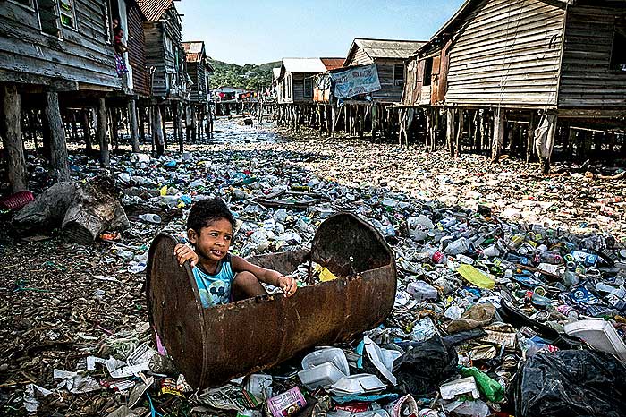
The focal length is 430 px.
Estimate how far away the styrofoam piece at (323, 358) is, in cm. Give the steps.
Edge pixels: (301, 361), (349, 367)
Actual size ≈ 31.1 cm
Size in the image = sqrt((349 - 301)^2 + (367 - 361)^2) = 48 px
Depth = focal length * actual size / size in the image = 430 * 31.1 / 48 = 278.6 cm
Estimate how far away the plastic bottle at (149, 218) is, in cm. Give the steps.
Edge pixels: (138, 216), (161, 220)
Actual size ≈ 33.5 cm
Size in the image = sqrt((161 - 138)^2 + (220 - 216)^2) = 23 px
Depth = focal length * actual size / size in the image = 430 * 33.5 / 23 = 626.3 cm
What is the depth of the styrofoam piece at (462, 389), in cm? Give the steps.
Edge pixels: (440, 394), (476, 387)
Actual size ≈ 22.1 cm
Size in the image = sqrt((476 - 440)^2 + (394 - 387)^2) = 37 px
Depth = focal length * actual size / size in the image = 430 * 22.1 / 37 = 256.8 cm
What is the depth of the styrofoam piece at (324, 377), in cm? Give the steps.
Edge pixels: (301, 383), (340, 371)
Actual size ≈ 24.8 cm
Size in the image = sqrt((340 - 301)^2 + (383 - 371)^2) = 41 px
Depth = focal length * actual size / size in the image = 430 * 24.8 / 41 = 260.1 cm
